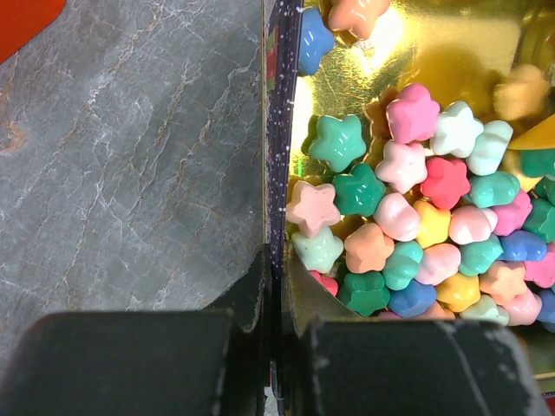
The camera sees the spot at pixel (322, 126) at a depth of 15 cm.
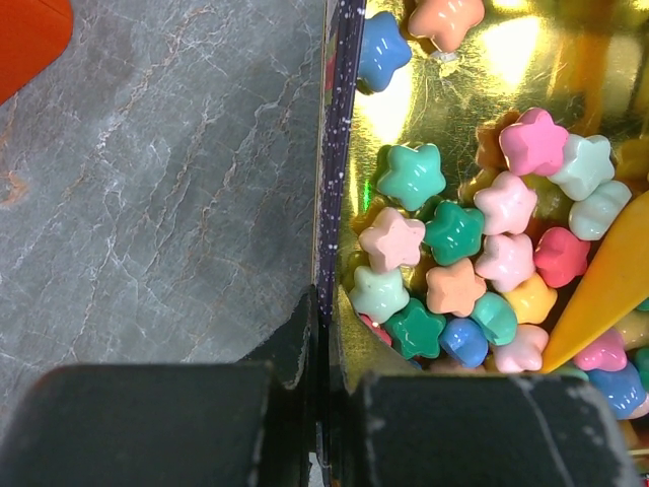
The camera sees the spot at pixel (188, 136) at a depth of 19 cm.
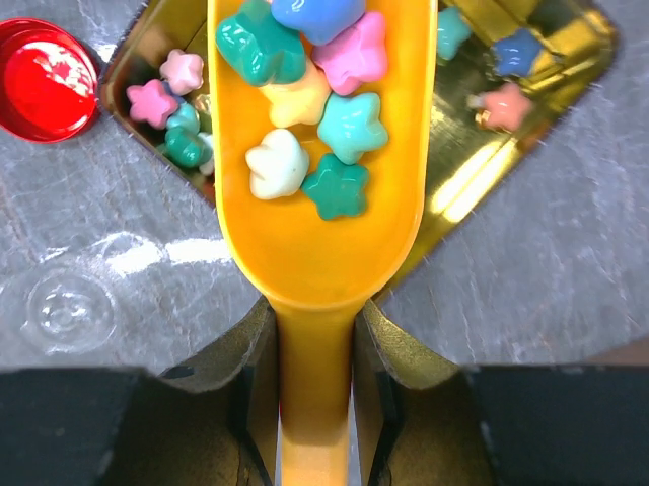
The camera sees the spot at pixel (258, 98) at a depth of 11 cm.
